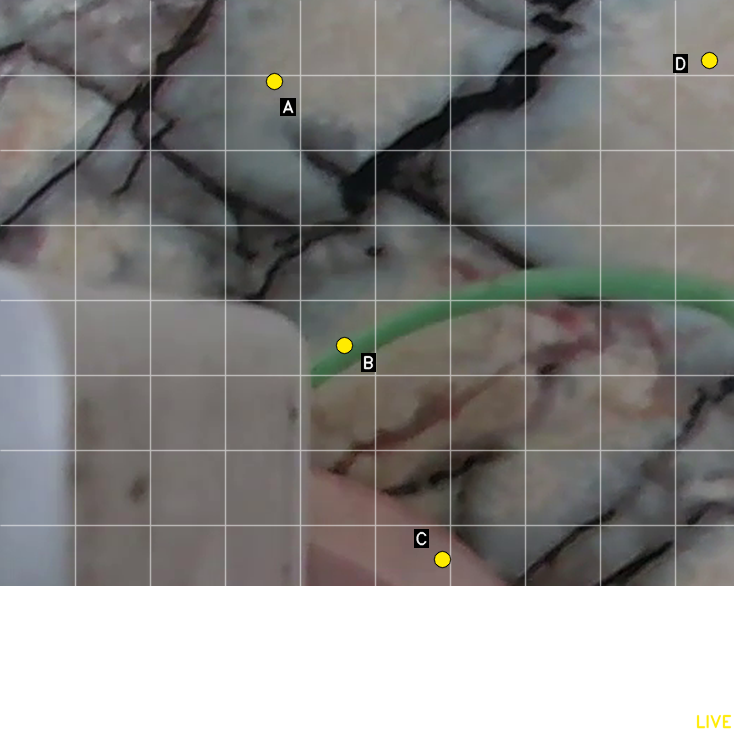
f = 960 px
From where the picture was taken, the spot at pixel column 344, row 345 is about 0.14 meters away.
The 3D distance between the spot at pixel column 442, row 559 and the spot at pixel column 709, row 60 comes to 0.08 meters.
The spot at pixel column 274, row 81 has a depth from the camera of 0.14 meters.
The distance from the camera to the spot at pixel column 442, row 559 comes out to 0.12 meters.
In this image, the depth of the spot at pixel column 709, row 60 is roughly 0.13 meters.
